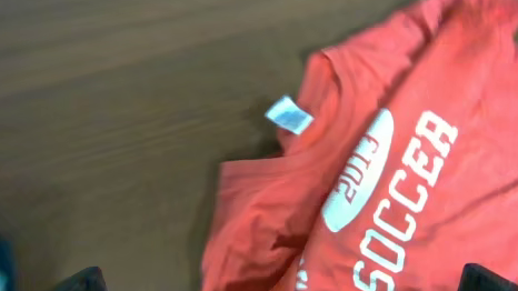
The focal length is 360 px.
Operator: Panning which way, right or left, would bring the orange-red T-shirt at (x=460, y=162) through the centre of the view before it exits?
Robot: right
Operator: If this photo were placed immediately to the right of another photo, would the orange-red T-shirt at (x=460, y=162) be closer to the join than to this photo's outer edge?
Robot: no
